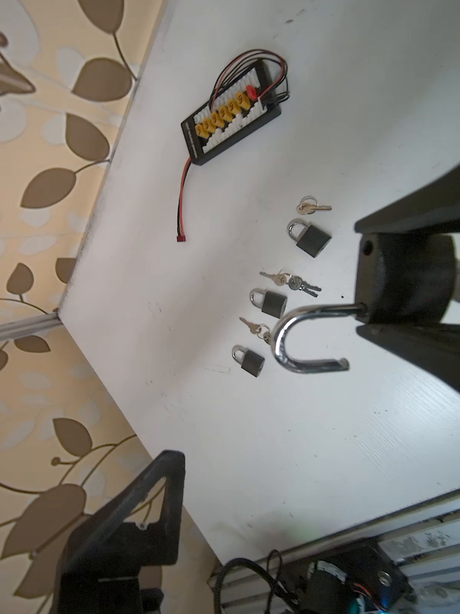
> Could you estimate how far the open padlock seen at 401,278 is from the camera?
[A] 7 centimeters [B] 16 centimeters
A
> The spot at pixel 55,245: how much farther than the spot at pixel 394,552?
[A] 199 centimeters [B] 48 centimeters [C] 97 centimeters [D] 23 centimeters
D
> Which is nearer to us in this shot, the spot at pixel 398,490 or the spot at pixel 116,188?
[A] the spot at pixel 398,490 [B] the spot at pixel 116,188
A
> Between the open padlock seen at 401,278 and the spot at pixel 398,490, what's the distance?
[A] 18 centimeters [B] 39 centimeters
B
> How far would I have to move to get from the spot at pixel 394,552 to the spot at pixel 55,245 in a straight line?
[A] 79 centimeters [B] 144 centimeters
A
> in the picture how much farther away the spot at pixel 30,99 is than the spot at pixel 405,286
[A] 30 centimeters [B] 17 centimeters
A
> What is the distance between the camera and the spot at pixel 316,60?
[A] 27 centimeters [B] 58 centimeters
A
